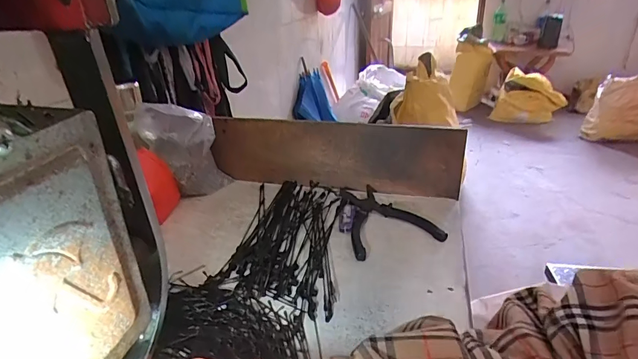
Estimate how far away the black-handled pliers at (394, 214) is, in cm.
59.3
